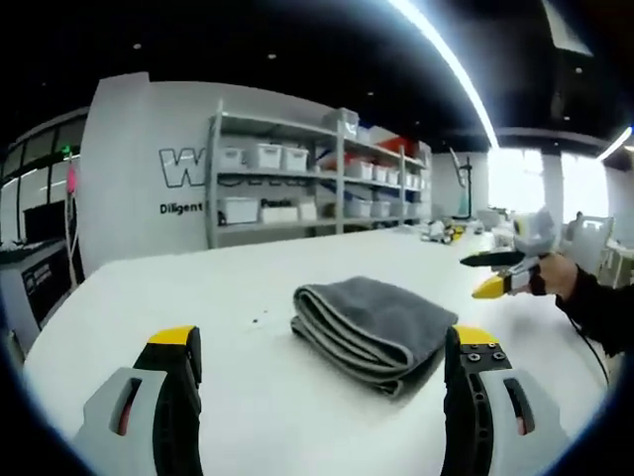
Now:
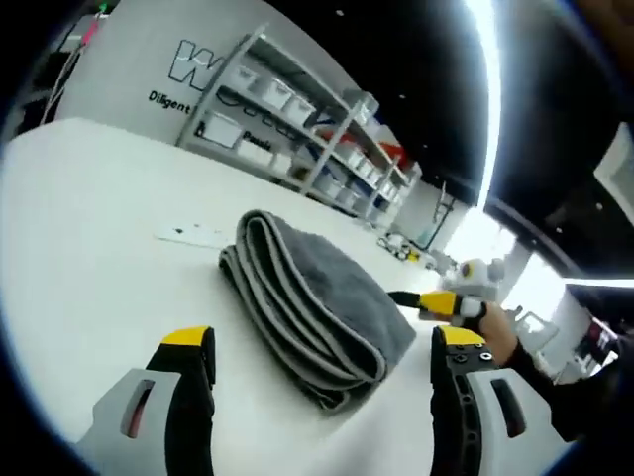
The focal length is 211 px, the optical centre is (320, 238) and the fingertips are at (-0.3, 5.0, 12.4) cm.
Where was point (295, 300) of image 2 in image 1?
[346, 334]
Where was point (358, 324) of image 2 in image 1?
[394, 333]
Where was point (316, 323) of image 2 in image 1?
[363, 343]
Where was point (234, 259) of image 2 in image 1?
[300, 324]
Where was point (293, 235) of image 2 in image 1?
[332, 290]
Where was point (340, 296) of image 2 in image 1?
[377, 317]
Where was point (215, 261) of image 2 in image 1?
[289, 330]
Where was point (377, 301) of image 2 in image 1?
[409, 308]
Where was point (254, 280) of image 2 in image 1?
[317, 332]
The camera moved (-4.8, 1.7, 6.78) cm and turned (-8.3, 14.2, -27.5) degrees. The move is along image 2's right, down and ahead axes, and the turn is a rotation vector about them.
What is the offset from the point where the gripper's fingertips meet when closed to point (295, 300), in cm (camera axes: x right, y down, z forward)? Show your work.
In image 1: (346, 334)
Lens distortion: small
With the camera's turn undone = (346, 334) rotated by (8.3, -14.2, 27.5) degrees = (256, 291)
Shift in x = 256 − 295 = -39 px
Pixels from centre = 256 − 320 = -64 px
Depth = (focal length × move right − pixels from centre × move ahead) / shift = (211 × (-4.8) − (-64) × 6.78) / (-39) = (-1012.8 − (-433.92)) / (-39) = -578.88 / (-39) = 14.8 cm
Right of the camera ≈ -1.8 cm
Down from the camera ≈ 4.6 cm
Offset = (right, down, depth) − fingertips = (-1.8, 4.6, 14.8) − (-0.3, 5.0, 12.4) = (-1.5, -0.4, 2.4) cm
Between the fingers? no
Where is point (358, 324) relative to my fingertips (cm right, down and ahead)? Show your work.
In image 1: (394, 333)
Lens distortion: large, but it mostly cancels out here
With the camera's turn undone = (394, 333) rotated by (8.3, -14.2, 27.5) degrees = (298, 306)
Shift in x = 298 − 358 = -60 px
Pixels from centre = 298 − 320 = -22 px
Depth = (focal length × move right − pixels from centre × move ahead) / shift = (211 × (-4.8) − (-22) × 6.78) / (-60) = (-1012.8 − (-149.16)) / (-60) = -863.64 / (-60) = 14.4 cm
Right of the camera ≈ 2.7 cm
Down from the camera ≈ 6.3 cm
Offset = (right, down, depth) − fingertips = (2.7, 6.3, 14.4) − (-0.3, 5.0, 12.4) = (3.0, 1.3, 2.0) cm
Between the fingers? no
